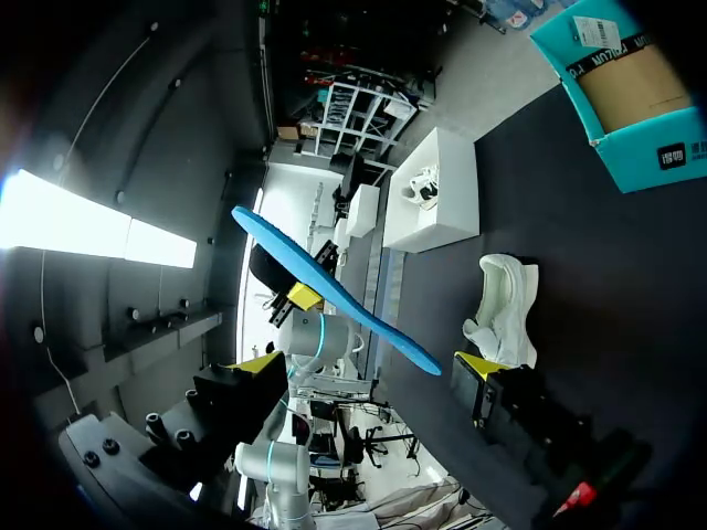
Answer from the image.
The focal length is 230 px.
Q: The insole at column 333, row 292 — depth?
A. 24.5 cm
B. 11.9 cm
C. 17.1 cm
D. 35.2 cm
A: C
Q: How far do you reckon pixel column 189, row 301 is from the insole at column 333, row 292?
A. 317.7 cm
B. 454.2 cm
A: B
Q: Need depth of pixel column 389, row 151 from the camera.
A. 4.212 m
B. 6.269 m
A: A
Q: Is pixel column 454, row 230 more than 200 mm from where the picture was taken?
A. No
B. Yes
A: B
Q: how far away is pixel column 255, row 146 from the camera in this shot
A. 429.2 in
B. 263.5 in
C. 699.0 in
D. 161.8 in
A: D
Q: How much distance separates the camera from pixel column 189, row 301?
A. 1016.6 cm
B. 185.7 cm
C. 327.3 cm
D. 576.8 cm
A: C
